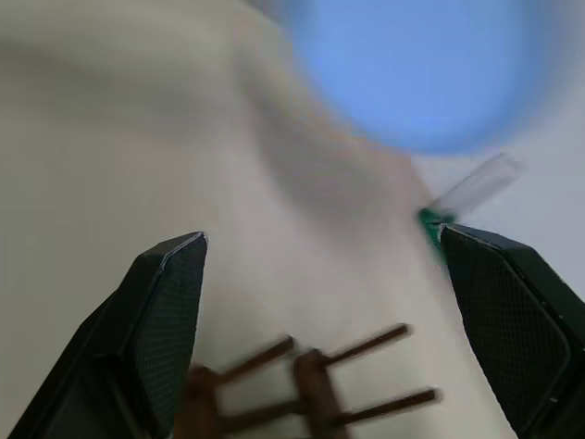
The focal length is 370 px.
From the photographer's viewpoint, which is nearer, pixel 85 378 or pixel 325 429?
pixel 85 378

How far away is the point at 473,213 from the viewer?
66.3 cm

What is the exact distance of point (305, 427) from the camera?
23.2 cm

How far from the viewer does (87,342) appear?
58 mm

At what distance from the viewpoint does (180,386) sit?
7.8cm

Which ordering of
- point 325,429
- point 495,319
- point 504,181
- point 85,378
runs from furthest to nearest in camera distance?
1. point 504,181
2. point 325,429
3. point 495,319
4. point 85,378

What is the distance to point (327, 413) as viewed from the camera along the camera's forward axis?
226 millimetres

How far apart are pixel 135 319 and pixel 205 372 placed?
166 mm

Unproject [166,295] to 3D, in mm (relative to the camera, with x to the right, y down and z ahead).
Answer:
(-25, 15, 71)

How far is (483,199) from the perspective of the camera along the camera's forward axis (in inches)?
25.75

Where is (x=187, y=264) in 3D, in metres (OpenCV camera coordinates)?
(-0.025, 0.011, 0.085)

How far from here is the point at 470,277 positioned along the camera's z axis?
8.7cm

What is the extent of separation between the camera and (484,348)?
8.1 centimetres

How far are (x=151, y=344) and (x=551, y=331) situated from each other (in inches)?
2.69

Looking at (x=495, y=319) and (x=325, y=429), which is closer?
(x=495, y=319)

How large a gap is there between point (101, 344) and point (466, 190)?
0.698 m

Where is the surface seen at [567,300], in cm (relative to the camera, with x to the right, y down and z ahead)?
(4.7, 1.4, 6.3)

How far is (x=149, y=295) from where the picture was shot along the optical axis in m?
0.066

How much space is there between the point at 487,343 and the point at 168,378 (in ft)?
0.222

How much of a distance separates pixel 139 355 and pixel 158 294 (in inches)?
0.46

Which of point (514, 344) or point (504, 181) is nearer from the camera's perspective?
point (514, 344)

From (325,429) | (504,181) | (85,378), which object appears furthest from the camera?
(504,181)

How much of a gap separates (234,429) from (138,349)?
0.179m
